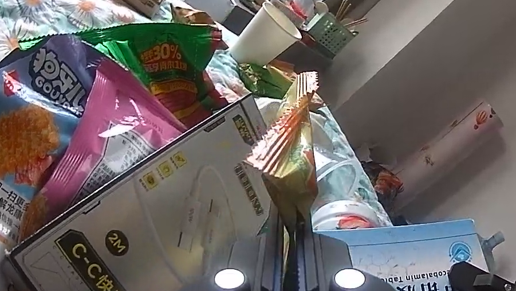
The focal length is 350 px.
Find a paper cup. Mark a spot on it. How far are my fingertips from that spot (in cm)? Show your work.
Where the fingertips would meet: at (290, 216), depth ≈ 13.1 cm
Paper cup: at (271, 33), depth ≈ 46.1 cm
Ahead = object depth - fingertip depth = 46.1 - 13.1 = 33.0 cm
Right of the fingertips ≈ -2.6 cm
Down from the fingertips ≈ -15.7 cm
Distance = √(ahead² + right² + down²) = √(33.0² + (-2.6)² + (-15.7)²) = 36.6 cm
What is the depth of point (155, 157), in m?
0.165
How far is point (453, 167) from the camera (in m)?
1.607
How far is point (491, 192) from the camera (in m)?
1.571
